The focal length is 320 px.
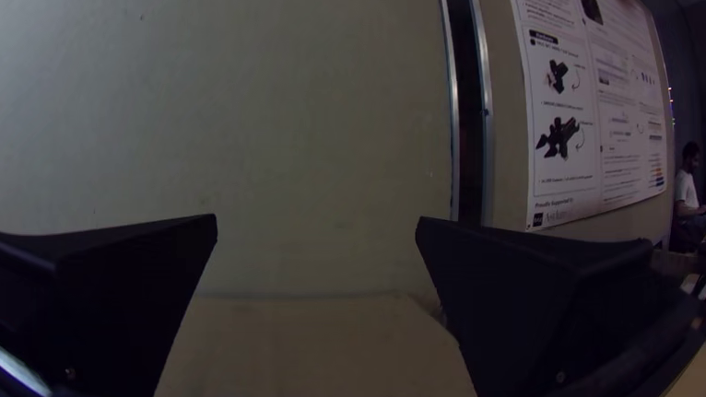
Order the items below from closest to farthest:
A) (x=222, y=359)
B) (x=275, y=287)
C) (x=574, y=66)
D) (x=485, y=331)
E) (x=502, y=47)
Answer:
(x=485, y=331), (x=222, y=359), (x=275, y=287), (x=502, y=47), (x=574, y=66)

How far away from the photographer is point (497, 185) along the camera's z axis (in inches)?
25.63

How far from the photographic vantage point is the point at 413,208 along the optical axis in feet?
2.057

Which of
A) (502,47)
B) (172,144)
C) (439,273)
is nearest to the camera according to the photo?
(439,273)

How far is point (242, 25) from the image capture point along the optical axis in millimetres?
518

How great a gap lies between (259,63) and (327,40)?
0.141 metres

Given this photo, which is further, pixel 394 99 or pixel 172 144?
pixel 394 99

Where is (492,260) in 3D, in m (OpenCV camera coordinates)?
(0.034, 0.016, 0.071)

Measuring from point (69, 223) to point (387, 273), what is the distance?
677mm

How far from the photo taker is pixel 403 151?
612mm

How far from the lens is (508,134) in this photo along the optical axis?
64.9 cm

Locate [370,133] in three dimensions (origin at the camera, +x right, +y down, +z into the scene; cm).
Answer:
(3.3, -12.3, 59.3)

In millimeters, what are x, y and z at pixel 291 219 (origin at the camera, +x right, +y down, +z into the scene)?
(-111, 40, 574)

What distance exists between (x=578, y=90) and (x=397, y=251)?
67.5 cm

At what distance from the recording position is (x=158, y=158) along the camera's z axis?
1.666ft

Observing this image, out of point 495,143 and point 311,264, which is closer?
point 311,264

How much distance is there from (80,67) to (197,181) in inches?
14.98

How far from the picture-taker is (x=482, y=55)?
61.4cm

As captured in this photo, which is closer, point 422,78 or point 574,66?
point 422,78

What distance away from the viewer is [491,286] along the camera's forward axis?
0.071m

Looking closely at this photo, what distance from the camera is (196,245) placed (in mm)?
87

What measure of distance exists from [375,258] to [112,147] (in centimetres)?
56.3

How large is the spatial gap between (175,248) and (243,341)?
1.307 feet
